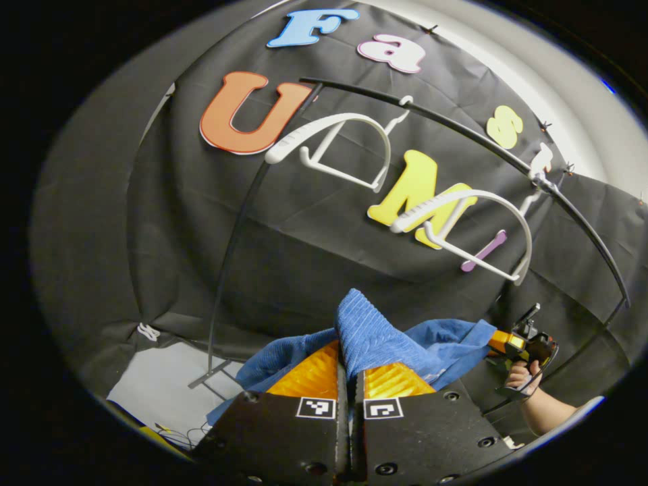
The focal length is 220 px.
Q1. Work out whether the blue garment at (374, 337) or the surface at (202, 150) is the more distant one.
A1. The surface at (202, 150)

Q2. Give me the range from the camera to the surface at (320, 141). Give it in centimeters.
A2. About 51 cm

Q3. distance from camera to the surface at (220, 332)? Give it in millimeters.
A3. About 846 mm

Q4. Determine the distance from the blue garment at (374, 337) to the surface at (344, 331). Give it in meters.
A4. About 0.02 m

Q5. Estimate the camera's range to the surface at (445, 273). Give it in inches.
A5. About 30 in

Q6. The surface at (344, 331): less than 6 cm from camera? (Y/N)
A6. N

